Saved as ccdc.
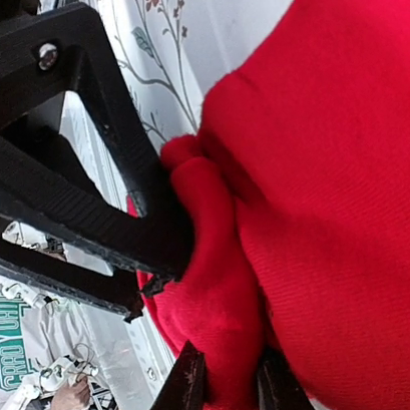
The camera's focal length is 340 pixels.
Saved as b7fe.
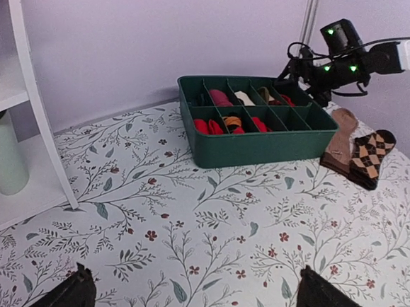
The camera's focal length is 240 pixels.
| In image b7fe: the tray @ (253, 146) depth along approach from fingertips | 320 millimetres |
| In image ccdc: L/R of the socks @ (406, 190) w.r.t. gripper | right |
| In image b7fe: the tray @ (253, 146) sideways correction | right: 101 millimetres |
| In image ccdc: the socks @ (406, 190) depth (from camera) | 50 millimetres |
